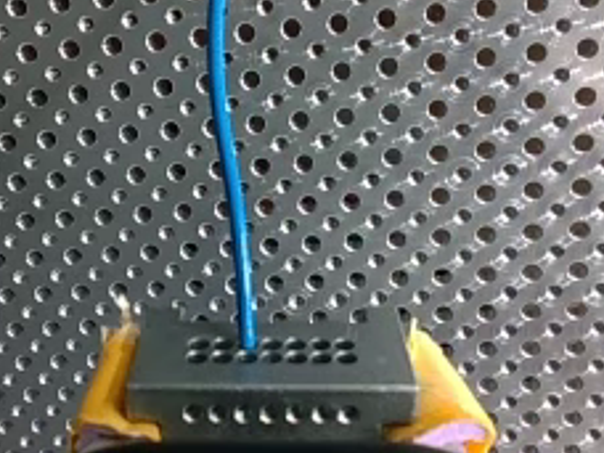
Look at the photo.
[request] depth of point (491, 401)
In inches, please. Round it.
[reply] 16 inches
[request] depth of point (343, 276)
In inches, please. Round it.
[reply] 15 inches
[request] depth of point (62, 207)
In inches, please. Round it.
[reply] 15 inches
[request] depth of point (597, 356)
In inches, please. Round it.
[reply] 15 inches
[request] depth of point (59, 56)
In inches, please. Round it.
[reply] 14 inches
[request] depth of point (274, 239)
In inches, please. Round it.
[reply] 15 inches
